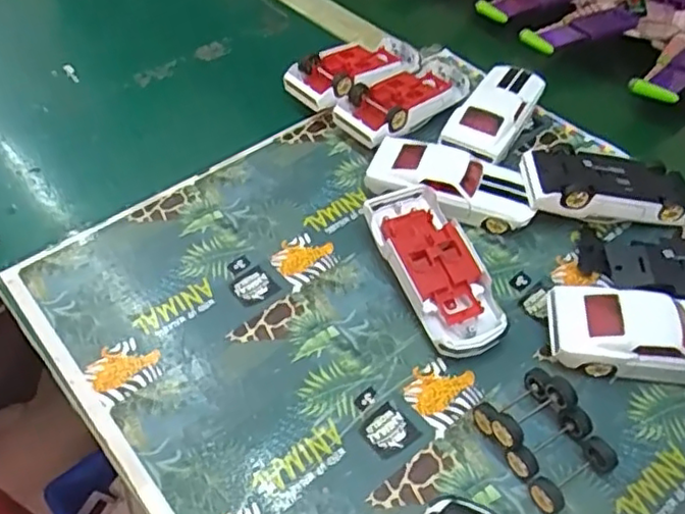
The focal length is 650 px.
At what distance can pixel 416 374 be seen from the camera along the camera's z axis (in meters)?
0.412

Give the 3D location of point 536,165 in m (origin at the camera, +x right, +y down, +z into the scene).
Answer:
(0.145, -0.068, 0.484)

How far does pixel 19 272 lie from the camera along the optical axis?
46.9cm

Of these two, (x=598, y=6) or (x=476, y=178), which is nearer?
(x=476, y=178)

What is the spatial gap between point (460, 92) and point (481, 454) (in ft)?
1.078

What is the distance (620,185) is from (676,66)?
0.624ft

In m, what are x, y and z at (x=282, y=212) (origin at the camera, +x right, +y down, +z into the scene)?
(-0.046, -0.034, 0.504)

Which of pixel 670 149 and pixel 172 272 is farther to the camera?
pixel 670 149

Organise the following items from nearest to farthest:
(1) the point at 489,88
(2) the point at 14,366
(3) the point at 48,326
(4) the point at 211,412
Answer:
(4) the point at 211,412 → (3) the point at 48,326 → (1) the point at 489,88 → (2) the point at 14,366

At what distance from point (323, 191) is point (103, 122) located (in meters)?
0.295

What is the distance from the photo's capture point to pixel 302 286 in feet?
1.503

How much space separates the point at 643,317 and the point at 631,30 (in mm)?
371

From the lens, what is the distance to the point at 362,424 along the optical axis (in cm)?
39.1

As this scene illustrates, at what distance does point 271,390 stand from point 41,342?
161mm

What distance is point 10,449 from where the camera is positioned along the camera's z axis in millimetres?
1017

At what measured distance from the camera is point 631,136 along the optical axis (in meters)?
0.635

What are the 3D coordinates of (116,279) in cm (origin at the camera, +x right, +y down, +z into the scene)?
(-16.2, 1.6, 46.3)

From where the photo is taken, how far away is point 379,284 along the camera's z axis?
459 millimetres

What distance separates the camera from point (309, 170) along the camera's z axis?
537 millimetres

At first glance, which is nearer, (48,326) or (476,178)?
(48,326)

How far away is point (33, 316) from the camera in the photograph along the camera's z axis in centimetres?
44.4

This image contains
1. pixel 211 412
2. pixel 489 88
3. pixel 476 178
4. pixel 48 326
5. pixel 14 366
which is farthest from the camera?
pixel 14 366

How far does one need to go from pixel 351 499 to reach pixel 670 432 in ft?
0.642
